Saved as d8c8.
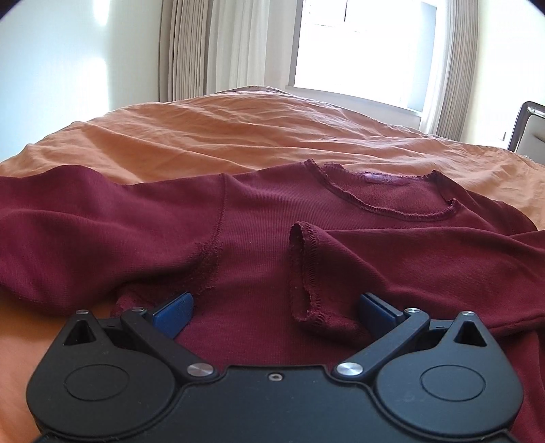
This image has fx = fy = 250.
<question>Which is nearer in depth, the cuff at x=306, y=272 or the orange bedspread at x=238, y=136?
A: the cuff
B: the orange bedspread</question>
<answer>A: the cuff</answer>
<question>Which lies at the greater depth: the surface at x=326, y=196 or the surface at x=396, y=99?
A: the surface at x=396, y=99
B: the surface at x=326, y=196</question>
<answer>A: the surface at x=396, y=99</answer>
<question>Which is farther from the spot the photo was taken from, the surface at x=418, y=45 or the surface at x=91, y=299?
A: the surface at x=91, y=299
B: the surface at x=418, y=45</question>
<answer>B: the surface at x=418, y=45</answer>
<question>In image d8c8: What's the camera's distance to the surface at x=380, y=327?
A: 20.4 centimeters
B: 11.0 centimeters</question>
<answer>B: 11.0 centimeters</answer>
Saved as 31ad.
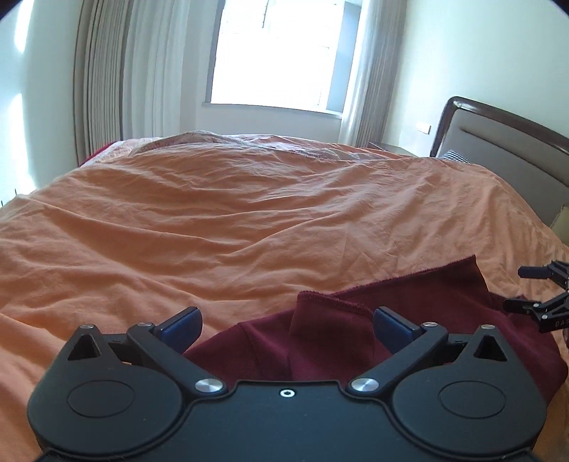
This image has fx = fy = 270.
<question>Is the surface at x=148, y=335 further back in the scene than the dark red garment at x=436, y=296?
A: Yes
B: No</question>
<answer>B: No</answer>
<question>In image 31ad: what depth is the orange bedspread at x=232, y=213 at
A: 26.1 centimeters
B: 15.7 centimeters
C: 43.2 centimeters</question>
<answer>C: 43.2 centimeters</answer>
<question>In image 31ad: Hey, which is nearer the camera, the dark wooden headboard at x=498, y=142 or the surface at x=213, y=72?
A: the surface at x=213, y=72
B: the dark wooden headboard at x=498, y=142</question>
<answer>B: the dark wooden headboard at x=498, y=142</answer>
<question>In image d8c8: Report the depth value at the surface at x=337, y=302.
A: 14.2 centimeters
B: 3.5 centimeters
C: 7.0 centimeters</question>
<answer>A: 14.2 centimeters</answer>
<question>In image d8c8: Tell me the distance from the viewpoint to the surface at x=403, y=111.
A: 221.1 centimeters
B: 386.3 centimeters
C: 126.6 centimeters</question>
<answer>A: 221.1 centimeters</answer>
